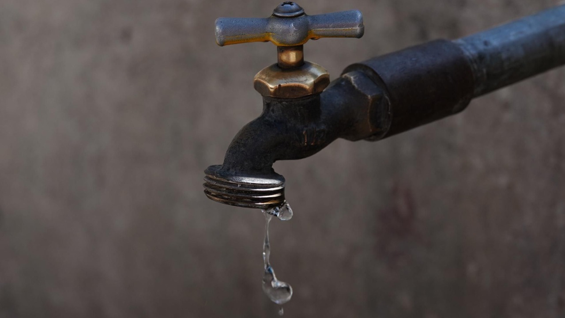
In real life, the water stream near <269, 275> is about 4.2 centimeters long.
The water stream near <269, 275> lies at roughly 39.0 centimeters from the camera.
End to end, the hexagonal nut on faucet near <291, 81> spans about 2.4 centimeters.
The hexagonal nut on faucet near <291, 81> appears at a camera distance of 31.6 centimeters.
